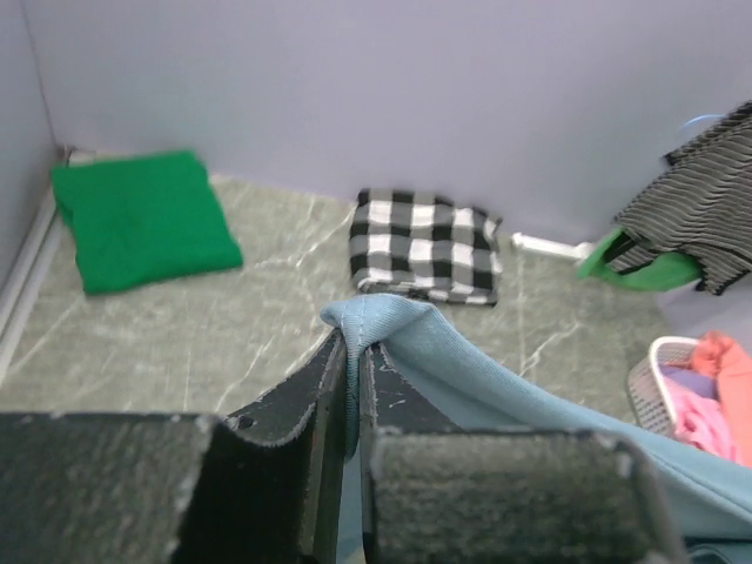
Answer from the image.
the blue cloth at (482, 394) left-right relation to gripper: right
